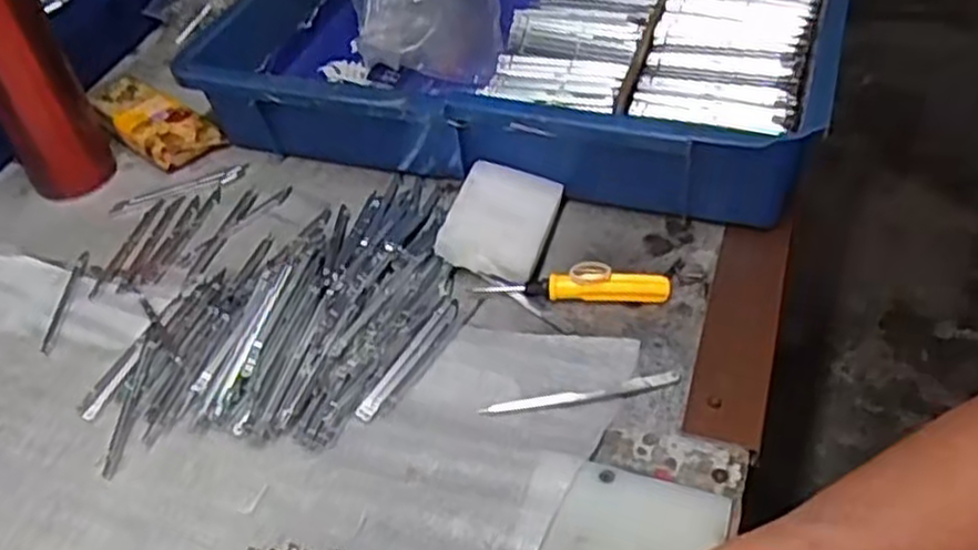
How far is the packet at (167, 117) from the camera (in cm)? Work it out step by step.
Opposite edges: (101, 87), (204, 155)
True size across the line of sight ≈ 9.4 cm
Apparent size = sqrt((204 - 101)^2 + (155 - 87)^2) = 123 px
Focal length ≈ 840 px
Distance from the camera = focal length * true size / apparent size = 840 * 9.4 / 123 = 64.2 cm
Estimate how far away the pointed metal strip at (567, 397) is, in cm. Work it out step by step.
Opposite edges: (478, 413), (680, 375)
True size across the line of sight ≈ 11.0 cm
Apparent size = sqrt((680 - 478)^2 + (413 - 375)^2) = 206 px
Distance from the camera = focal length * true size / apparent size = 840 * 11.0 / 206 = 44.9 cm
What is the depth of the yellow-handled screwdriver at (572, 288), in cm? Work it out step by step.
Opposite edges: (472, 288), (671, 295)
True size across the line of sight ≈ 11.8 cm
Apparent size = sqrt((671 - 472)^2 + (295 - 288)^2) = 199 px
Distance from the camera = focal length * true size / apparent size = 840 * 11.8 / 199 = 49.8 cm
